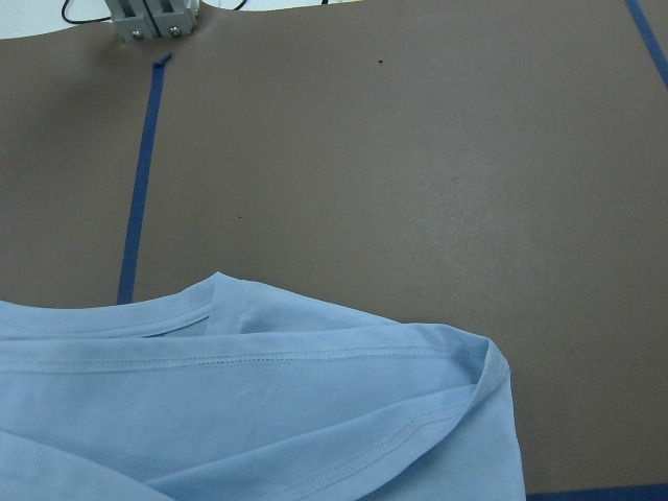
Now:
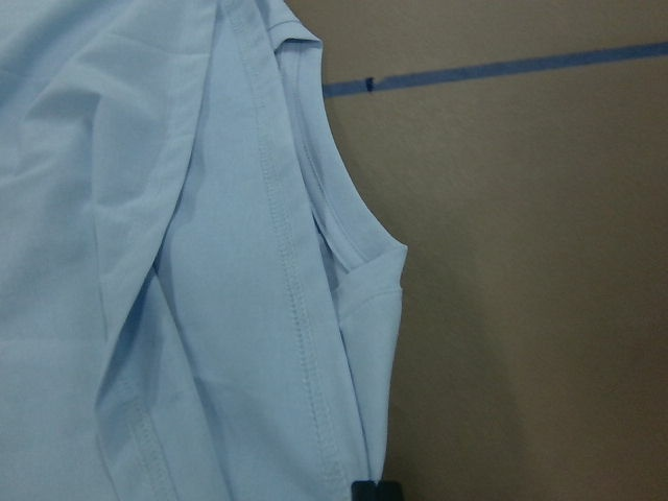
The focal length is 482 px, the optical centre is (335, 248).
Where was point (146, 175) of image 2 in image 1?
out of view
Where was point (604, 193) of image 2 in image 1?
out of view
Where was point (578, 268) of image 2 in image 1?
out of view
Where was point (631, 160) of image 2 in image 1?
out of view
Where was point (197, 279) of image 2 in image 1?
out of view
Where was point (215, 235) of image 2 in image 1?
out of view
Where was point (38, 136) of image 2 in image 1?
out of view
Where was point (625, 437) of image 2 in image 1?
out of view
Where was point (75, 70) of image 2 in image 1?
out of view
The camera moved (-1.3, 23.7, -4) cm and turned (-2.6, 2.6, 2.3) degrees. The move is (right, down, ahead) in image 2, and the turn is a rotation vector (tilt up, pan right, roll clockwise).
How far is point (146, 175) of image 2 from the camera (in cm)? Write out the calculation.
In image 1: out of view, so can't triangulate
Depth ≈ 25.4 cm
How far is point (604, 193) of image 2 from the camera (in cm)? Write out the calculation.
In image 1: out of view, so can't triangulate
Depth ≈ 24.9 cm
